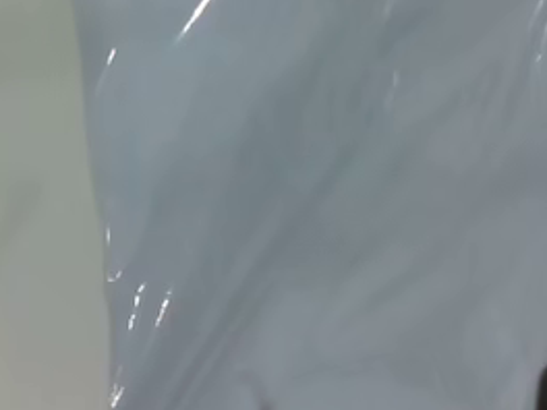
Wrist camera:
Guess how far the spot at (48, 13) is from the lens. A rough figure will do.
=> 34 cm
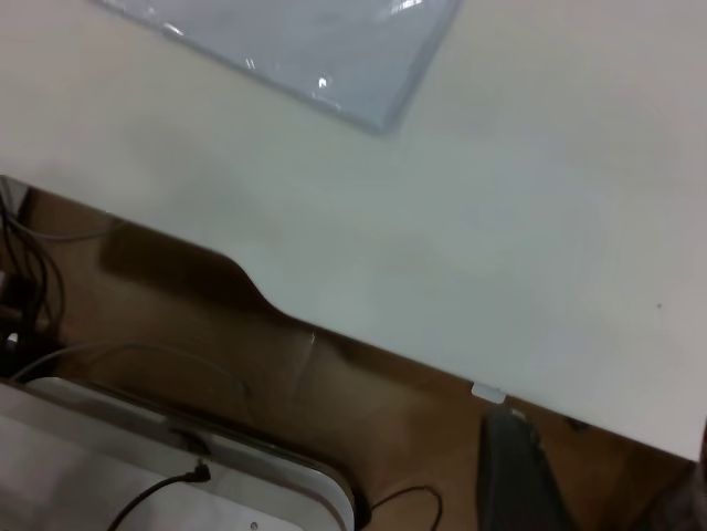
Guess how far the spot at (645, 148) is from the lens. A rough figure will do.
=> 46 cm
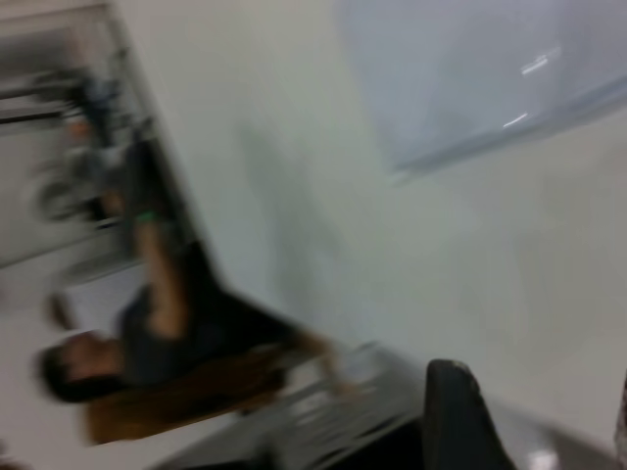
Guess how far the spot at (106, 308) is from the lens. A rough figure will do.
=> 206 cm
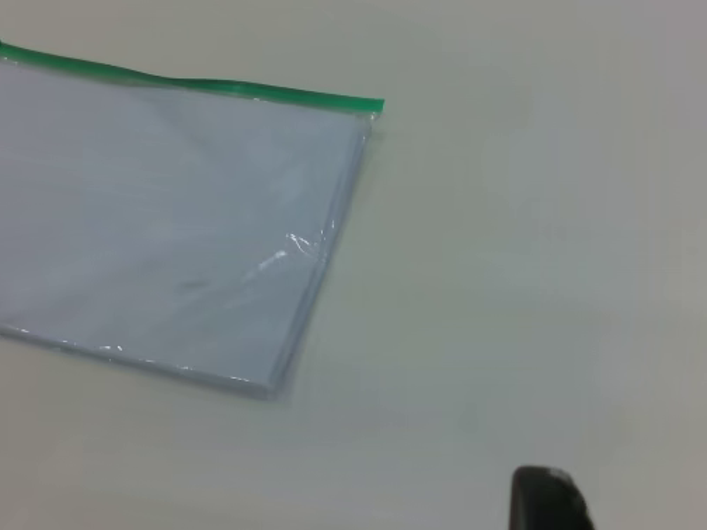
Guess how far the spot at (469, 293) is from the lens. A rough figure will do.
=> 54 cm
